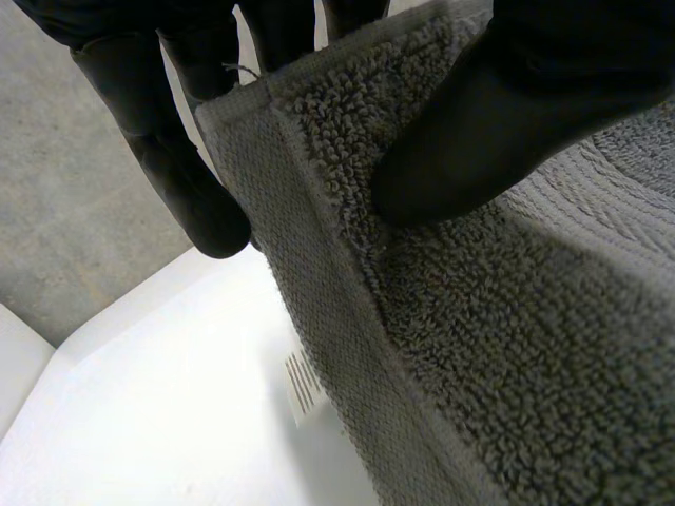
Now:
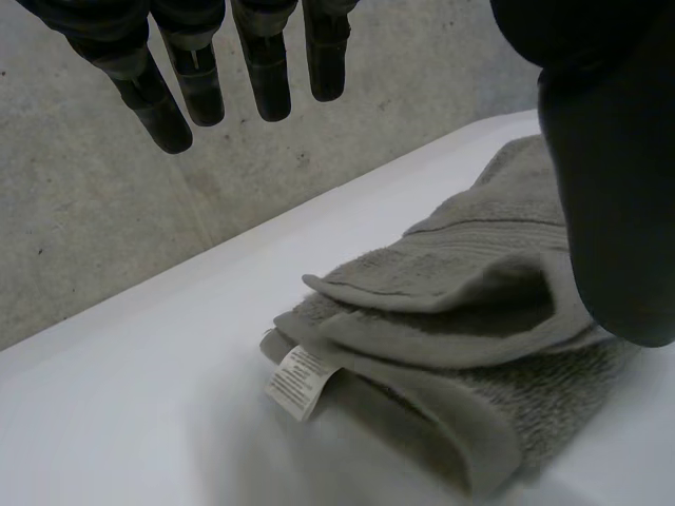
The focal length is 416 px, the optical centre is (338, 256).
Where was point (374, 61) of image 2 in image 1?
out of view
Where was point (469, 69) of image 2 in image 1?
out of view
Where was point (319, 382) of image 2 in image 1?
moved
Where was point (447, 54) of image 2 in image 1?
out of view
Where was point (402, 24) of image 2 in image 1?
out of view
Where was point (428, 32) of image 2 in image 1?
out of view
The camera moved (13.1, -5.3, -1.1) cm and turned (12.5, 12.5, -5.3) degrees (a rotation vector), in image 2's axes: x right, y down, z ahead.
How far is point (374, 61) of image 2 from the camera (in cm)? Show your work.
Match in image 1: out of view, so can't triangulate
Estimated depth ≈ 78.0 cm
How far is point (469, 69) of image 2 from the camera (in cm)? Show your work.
Match in image 1: out of view, so can't triangulate
Estimated depth ≈ 90.0 cm
